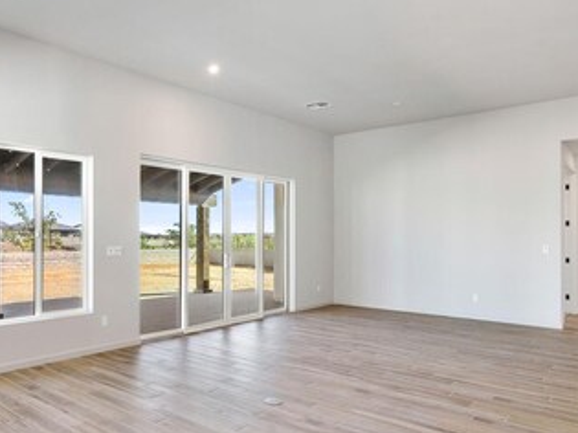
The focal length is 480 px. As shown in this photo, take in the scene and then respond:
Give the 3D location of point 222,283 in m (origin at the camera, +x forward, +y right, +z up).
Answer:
(7.36, -1.07, -1.05)

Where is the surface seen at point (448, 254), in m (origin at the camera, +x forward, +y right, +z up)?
(8.78, 2.53, -0.66)

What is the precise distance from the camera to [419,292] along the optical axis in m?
9.02

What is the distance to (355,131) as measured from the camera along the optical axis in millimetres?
9671

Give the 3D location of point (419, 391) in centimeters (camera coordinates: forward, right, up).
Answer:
(446, 108, -154)

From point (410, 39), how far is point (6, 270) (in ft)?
15.6

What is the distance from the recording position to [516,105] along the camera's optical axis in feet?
27.3

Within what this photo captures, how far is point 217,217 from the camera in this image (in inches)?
288

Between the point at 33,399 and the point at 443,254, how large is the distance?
7019 mm

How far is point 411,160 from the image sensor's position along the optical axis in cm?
917

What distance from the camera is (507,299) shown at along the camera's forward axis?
8292 millimetres

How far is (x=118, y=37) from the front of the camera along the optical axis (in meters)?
4.80

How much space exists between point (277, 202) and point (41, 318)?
4.97 m

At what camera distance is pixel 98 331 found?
5207 millimetres

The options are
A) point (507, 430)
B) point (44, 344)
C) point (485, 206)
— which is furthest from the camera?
point (485, 206)

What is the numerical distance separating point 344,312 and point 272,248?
1698 mm

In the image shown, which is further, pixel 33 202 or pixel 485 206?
pixel 485 206

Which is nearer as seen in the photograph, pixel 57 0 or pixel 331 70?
pixel 57 0

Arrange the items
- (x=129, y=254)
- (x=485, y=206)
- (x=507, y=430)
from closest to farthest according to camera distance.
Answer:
(x=507, y=430) → (x=129, y=254) → (x=485, y=206)

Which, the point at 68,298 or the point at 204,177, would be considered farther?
the point at 204,177

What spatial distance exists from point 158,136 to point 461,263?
5407 millimetres

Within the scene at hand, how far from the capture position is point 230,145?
7.42 m

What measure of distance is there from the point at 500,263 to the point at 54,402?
7026 millimetres
